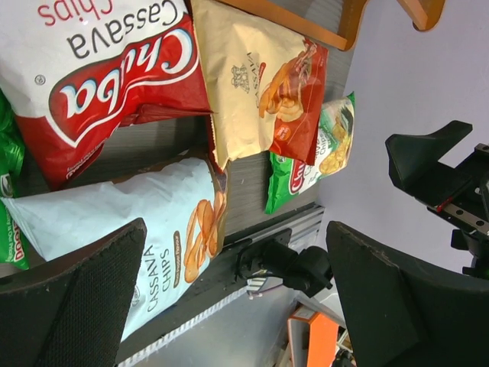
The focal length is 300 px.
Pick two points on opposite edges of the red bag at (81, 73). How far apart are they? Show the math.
True size ~ 13.8 cm
Edge pixels: (12, 105), (192, 23)
Apparent size = sqrt((192 - 12)**2 + (105 - 23)**2) = 198 px
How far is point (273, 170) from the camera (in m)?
0.54
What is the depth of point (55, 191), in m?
0.20
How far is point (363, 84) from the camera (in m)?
0.76
